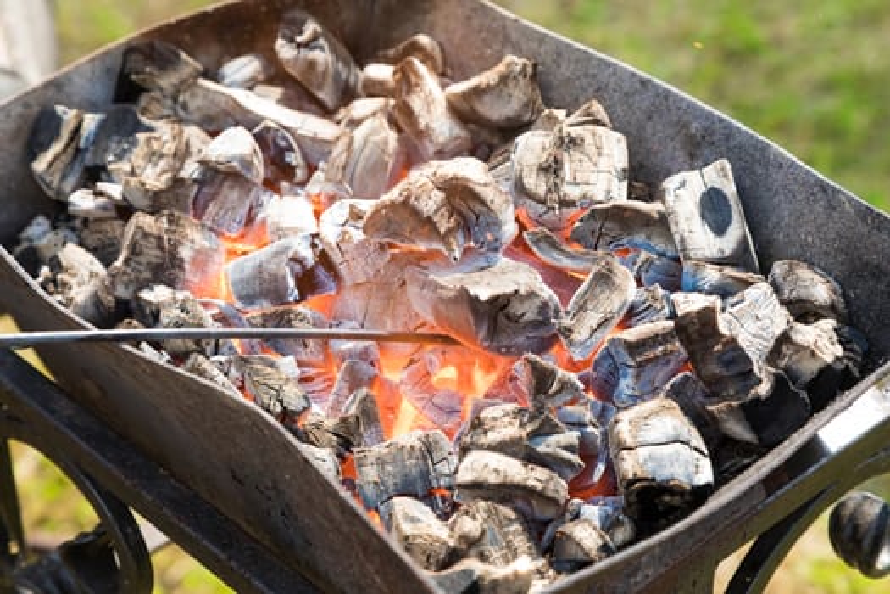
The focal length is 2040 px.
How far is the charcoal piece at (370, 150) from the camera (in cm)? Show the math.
Endpoints: (373, 114), (373, 198)
True span ≈ 5.3 cm
Span in the image = 198 - 114 = 84 px
Distance from the camera = focal length * true span / span in the image = 2040 * 5.3 / 84 = 128.7 cm
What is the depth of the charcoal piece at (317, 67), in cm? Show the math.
Endpoints: (280, 20), (360, 96)
True span ≈ 7.3 cm
Span in the image = sqrt((360 - 280)^2 + (96 - 20)^2) = 110 px
Distance from the camera = focal length * true span / span in the image = 2040 * 7.3 / 110 = 135.4 cm
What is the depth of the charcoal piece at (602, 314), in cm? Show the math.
Endpoints: (629, 269), (568, 353)
True span ≈ 5.9 cm
Span in the image = sqrt((629 - 568)^2 + (353 - 269)^2) = 104 px
Distance from the camera = focal length * true span / span in the image = 2040 * 5.9 / 104 = 115.7 cm
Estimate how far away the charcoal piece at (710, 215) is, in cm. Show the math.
Endpoints: (722, 158), (755, 272)
True span ≈ 7.0 cm
Span in the image = sqrt((755 - 722)^2 + (272 - 158)^2) = 119 px
Distance from the camera = focal length * true span / span in the image = 2040 * 7.0 / 119 = 120.0 cm
